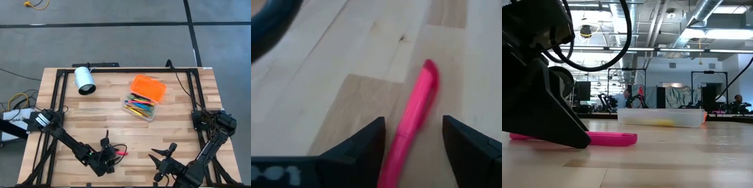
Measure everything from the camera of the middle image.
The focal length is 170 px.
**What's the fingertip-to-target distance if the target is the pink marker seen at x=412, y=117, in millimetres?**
6mm

